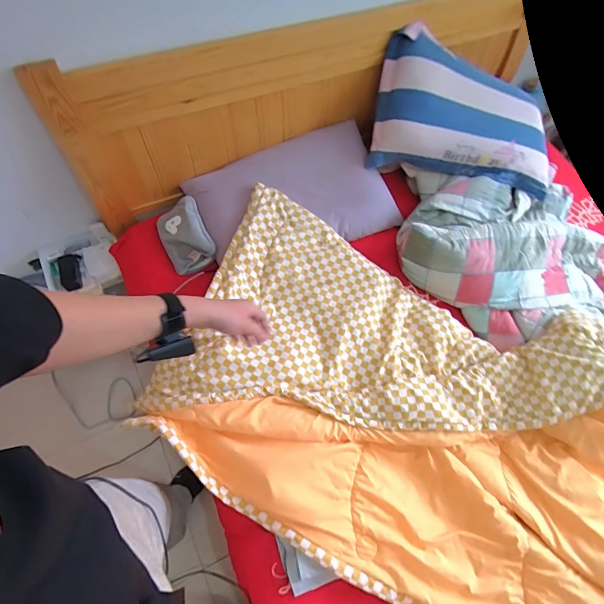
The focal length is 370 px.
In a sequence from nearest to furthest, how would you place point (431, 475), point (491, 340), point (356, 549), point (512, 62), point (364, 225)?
point (356, 549) < point (431, 475) < point (491, 340) < point (364, 225) < point (512, 62)

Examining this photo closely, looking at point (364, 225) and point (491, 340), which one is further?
point (364, 225)

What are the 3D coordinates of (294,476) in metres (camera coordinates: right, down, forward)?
(-0.020, 0.454, 0.952)

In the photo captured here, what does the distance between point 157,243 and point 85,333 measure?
0.816 m

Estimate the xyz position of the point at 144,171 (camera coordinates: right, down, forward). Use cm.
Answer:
(-50.0, -41.2, 116.1)

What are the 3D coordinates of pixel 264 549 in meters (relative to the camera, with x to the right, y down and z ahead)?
(-0.095, 0.631, 0.934)

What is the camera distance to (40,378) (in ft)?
4.491

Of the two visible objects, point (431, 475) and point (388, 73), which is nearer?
point (431, 475)

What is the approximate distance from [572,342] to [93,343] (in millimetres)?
1219

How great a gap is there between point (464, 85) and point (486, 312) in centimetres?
92.6

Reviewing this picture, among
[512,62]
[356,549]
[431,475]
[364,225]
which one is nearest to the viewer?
[356,549]

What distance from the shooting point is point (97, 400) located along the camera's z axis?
4.716 feet

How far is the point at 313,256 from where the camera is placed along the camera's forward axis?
1217mm

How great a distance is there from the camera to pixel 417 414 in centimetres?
102.4

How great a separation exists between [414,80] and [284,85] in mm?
551

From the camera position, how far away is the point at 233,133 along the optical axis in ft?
4.305

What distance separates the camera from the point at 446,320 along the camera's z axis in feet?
3.890

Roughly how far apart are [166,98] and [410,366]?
1054 mm

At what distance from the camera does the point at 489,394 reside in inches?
41.91

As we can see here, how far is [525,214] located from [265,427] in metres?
1.337

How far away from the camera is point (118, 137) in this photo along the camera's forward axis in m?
1.034

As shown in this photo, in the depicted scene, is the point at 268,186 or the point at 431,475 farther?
the point at 268,186

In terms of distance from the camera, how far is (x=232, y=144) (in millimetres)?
1363
